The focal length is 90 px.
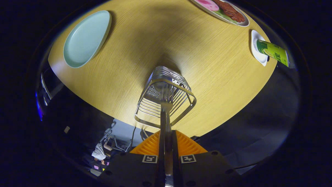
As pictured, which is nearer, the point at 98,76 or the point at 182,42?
the point at 182,42

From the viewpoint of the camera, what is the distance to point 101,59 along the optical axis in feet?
0.579

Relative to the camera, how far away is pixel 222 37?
0.141 metres

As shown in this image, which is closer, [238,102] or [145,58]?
[145,58]

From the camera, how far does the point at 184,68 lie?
20.3cm

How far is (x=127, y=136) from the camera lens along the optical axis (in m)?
1.565

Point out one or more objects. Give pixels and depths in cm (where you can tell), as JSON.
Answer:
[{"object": "seated person", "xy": [100, 153]}, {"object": "green can", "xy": [272, 51]}, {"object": "wire cutlery holder", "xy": [145, 110]}, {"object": "round wooden table", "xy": [161, 37], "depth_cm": 15.8}, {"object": "metal fork", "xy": [166, 109]}, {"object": "pale green plate", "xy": [85, 39]}]

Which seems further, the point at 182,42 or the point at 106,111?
the point at 106,111

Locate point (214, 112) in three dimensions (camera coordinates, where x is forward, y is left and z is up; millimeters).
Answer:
(294, -180, -81)

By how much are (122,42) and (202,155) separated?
0.262 metres

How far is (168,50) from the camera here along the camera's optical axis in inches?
7.00

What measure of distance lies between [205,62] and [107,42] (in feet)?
0.818

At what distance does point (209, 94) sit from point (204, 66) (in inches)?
3.90

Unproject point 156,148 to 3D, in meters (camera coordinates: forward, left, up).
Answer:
(0.085, 0.012, -0.072)

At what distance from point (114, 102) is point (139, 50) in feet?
0.648

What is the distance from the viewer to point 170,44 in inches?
6.64

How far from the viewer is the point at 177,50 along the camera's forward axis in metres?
0.176

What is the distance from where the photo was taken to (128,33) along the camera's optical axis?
145 millimetres
